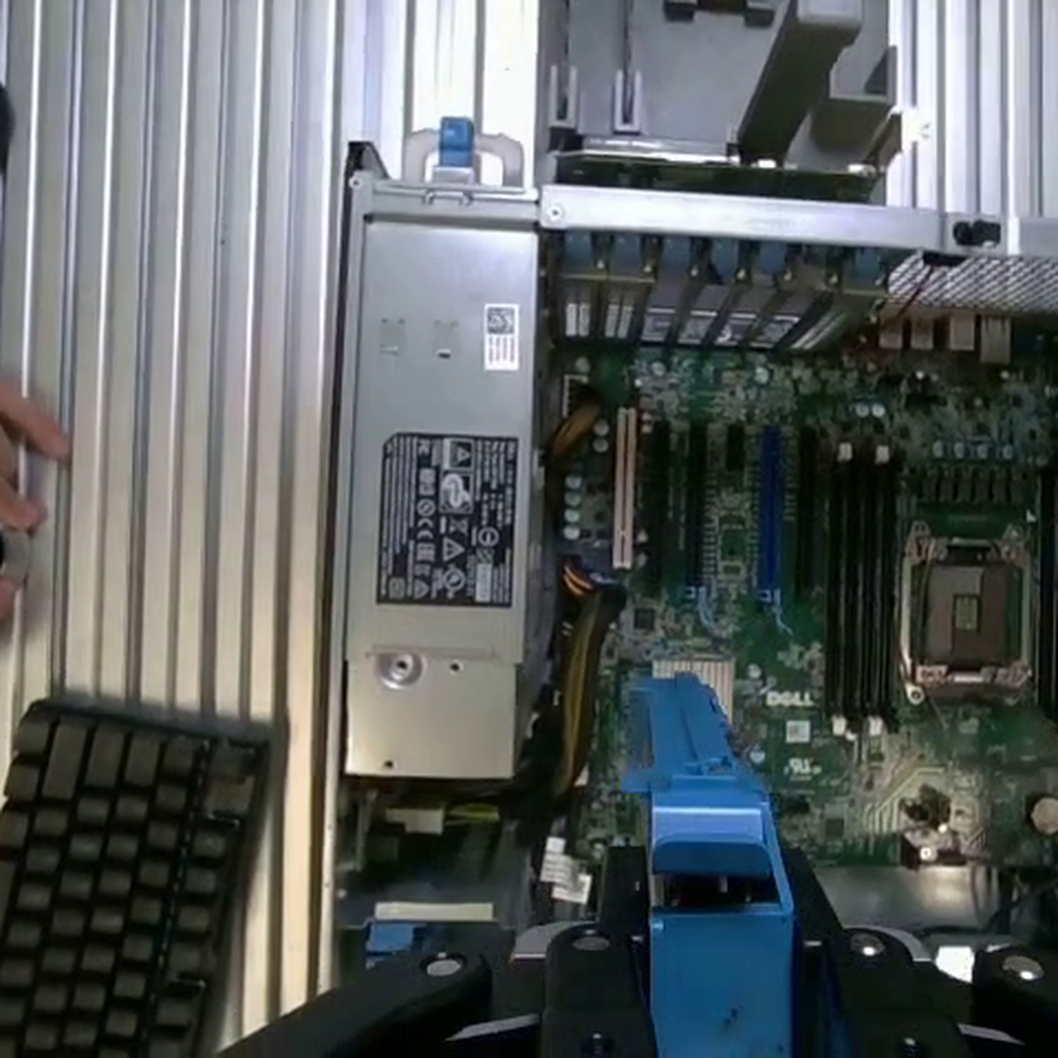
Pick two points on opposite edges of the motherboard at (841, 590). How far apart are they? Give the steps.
True span ≈ 28.7 cm
Opposite edges: (841, 351), (841, 862)
Apparent span = 862 - 351 = 511 px
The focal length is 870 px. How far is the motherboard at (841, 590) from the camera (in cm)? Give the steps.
Distance = focal length · true span / apparent span = 870 · 28.7 / 511 = 48.9 cm
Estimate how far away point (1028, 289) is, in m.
0.40
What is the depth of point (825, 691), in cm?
48.2
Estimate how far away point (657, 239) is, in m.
0.35
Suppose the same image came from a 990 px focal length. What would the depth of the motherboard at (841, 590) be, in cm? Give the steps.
Distance = focal length · true span / apparent span = 990 · 28.7 / 511 = 55.6 cm
